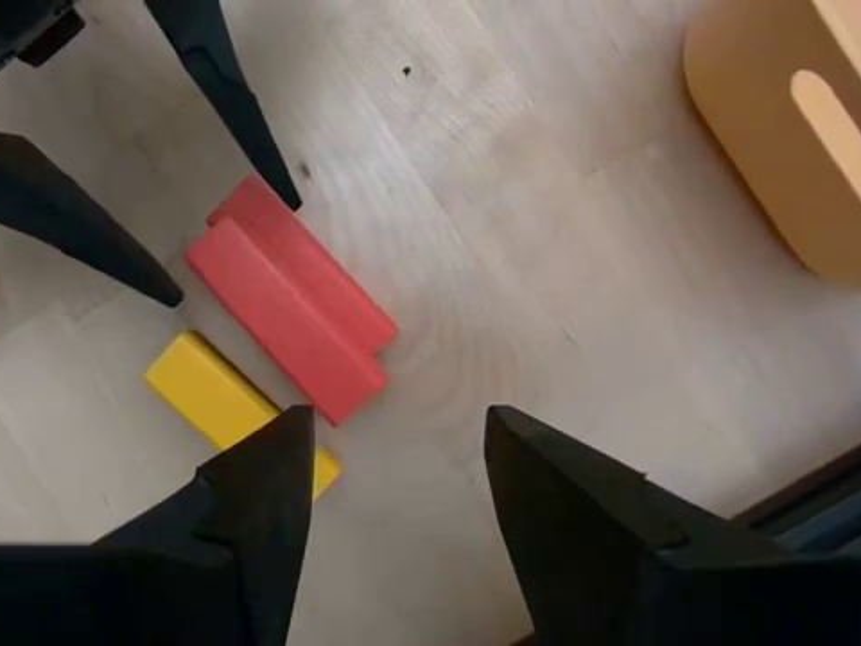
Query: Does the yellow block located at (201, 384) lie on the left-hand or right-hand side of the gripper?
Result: left
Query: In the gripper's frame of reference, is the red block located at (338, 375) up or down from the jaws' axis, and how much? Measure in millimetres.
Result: down: 24mm
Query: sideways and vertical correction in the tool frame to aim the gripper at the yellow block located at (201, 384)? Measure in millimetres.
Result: left: 62mm and down: 32mm
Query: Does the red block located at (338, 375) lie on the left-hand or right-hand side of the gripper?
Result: left
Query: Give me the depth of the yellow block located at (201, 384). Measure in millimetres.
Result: 199mm
